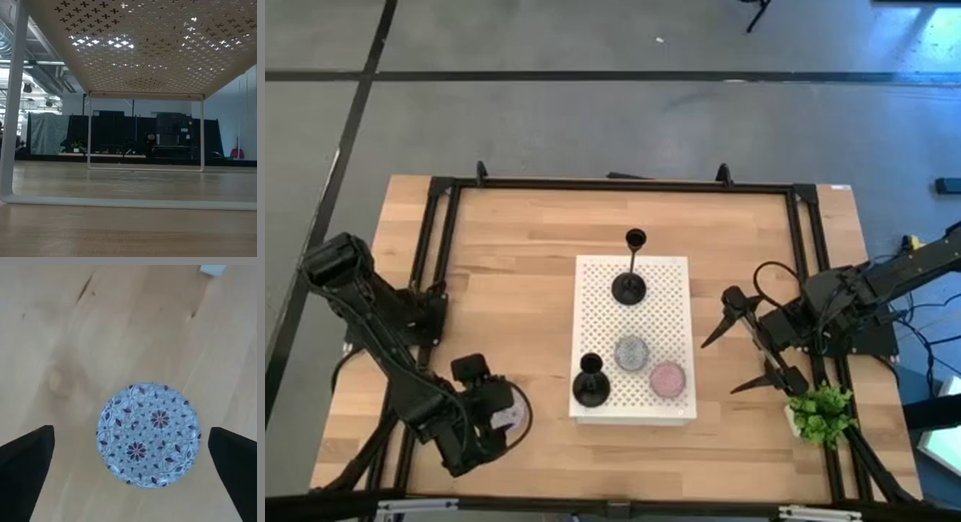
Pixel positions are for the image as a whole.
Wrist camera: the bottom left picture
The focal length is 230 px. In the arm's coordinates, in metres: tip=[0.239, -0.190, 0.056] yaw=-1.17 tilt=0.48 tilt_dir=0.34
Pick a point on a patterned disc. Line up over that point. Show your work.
Patterned disc: at (148, 435)
Where the gripper would land: (125, 434)
Offset right in the picture: about 0.014 m
Offset up in the picture: about -0.001 m
Picture right, in the arm's axes = (cos(yaw), sin(yaw)) = (cos(-1.17), sin(-1.17)) = (0.390, -0.921)
Picture up, in the arm's axes = (-sin(yaw), cos(yaw)) = (0.921, 0.390)
Move = offset right * picture right + offset up * picture up = 0.014 * (0.390, -0.921) + (-0.001) * (0.921, 0.390) = (0.005, -0.013) m
Target = tip + move = (0.239, -0.190) + (0.005, -0.013) = (0.244, -0.203) m
Distance to move = sqrt(0.005^2 + (-0.013)^2) = 0.014 m
Already lined up (within 0.02 m)? 0.014 < 0.02, so yes
